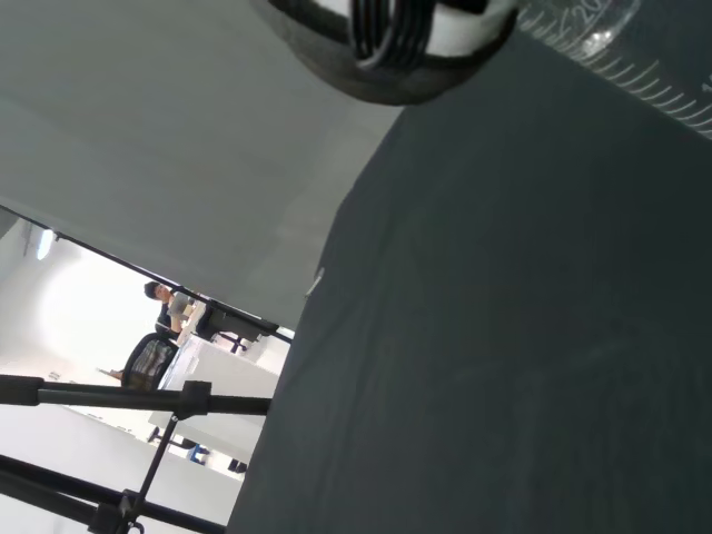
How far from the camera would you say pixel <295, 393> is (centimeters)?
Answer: 63.9 cm
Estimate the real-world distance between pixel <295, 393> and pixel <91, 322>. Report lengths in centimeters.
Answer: 793.5 cm
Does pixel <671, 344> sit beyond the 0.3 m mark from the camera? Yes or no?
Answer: no
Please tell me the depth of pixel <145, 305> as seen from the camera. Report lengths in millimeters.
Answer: 8032 mm
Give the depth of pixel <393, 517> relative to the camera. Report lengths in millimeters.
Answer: 317 mm
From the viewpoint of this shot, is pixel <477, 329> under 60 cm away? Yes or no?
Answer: yes
